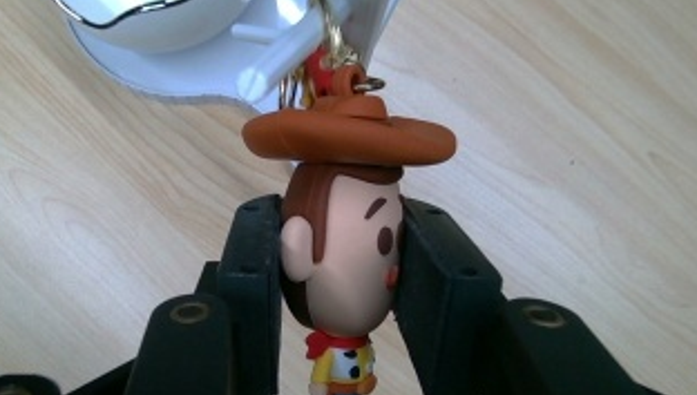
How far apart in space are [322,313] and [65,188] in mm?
279

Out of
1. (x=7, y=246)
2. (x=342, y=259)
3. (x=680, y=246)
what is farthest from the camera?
(x=680, y=246)

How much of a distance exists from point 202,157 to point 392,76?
0.14 metres

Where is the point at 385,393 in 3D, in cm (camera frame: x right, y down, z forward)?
(2.3, 12.5, 30.7)

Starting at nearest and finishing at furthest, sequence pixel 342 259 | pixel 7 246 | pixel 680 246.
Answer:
1. pixel 342 259
2. pixel 7 246
3. pixel 680 246

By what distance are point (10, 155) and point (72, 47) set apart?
8.3 centimetres

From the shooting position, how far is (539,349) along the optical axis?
0.07m

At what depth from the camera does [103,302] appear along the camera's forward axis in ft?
0.97

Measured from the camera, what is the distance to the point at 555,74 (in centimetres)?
34.5

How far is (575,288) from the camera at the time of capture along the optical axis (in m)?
0.33

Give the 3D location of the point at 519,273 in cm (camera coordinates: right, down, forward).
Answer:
(11.0, 5.0, 32.5)

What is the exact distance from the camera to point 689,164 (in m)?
0.35

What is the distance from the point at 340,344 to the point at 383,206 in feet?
0.09

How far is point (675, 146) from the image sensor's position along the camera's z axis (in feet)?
1.14

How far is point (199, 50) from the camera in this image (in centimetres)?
30.8

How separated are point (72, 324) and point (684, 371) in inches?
15.55

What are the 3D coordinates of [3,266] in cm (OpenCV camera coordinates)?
(-22.4, 4.5, 29.1)

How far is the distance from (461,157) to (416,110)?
4.3 centimetres

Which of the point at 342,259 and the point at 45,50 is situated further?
the point at 45,50

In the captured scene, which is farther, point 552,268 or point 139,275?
point 552,268

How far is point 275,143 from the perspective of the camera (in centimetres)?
9.0

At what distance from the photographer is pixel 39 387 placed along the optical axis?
0.06m

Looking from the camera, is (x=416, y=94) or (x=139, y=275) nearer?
(x=139, y=275)
